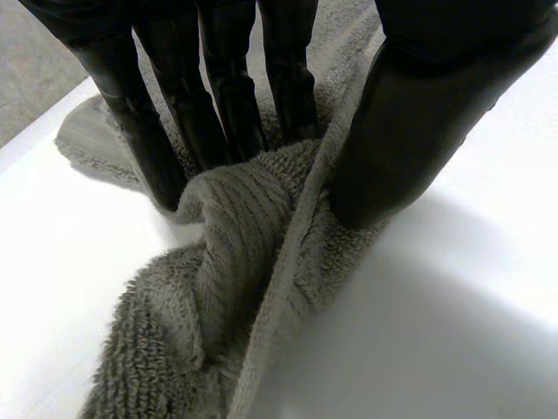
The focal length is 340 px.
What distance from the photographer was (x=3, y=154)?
51.7 cm

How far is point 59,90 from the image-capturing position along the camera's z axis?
1.800 ft

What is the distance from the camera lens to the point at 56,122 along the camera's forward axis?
20.16 inches

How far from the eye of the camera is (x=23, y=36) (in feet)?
1.640

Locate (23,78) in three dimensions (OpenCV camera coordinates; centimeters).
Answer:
(-39.1, -20.3, 51.7)

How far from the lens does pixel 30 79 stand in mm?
522

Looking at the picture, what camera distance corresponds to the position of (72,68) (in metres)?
0.549

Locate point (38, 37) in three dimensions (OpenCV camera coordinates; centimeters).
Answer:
(-36.2, -26.3, 50.9)

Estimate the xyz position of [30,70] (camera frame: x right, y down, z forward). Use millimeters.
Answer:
(-380, -217, 518)

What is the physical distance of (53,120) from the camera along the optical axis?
1.706 ft

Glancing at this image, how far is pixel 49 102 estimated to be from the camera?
0.546 metres

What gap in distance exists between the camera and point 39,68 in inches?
20.62

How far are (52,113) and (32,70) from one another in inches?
2.60
